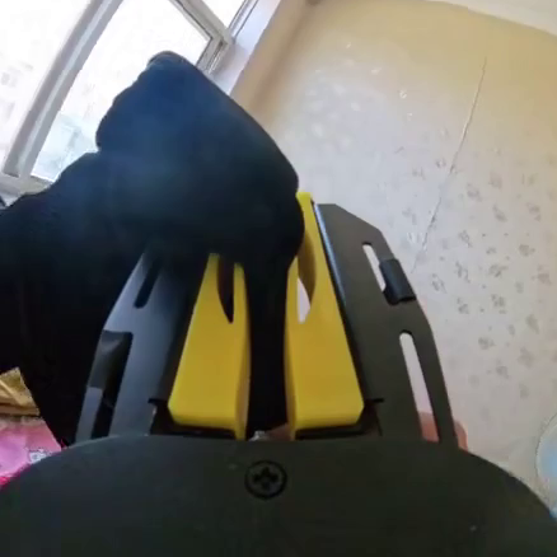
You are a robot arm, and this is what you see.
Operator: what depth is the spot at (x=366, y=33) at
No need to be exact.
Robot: 2.01 meters
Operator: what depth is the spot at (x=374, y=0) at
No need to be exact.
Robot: 1.99 meters
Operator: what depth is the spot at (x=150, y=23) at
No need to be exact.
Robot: 1.54 meters
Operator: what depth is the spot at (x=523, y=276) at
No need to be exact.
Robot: 1.67 meters
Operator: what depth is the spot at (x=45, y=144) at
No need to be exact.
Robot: 1.42 meters
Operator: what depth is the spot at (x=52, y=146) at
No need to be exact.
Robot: 1.46 meters
